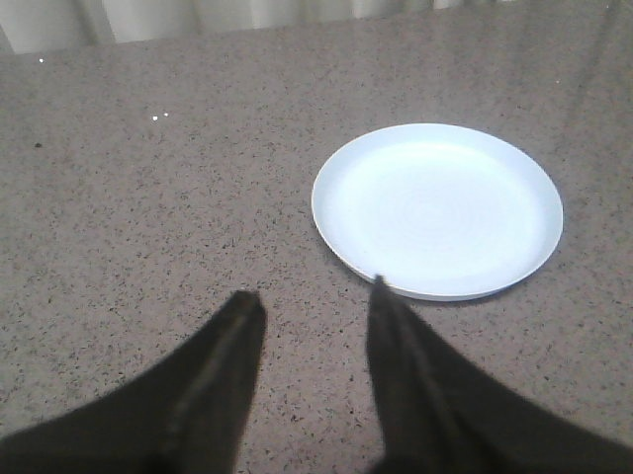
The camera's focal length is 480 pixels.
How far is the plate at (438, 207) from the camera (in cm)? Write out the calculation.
Physical size: about 18.1 cm
Edges: (313, 212), (562, 212)
Size in the image = 562 - 313 = 249 px
Depth = focal length * physical size / size in the image = 480 * 18.1 / 249 = 34.9 cm
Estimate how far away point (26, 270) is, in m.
0.370
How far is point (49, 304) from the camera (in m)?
0.346
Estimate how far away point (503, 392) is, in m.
0.077
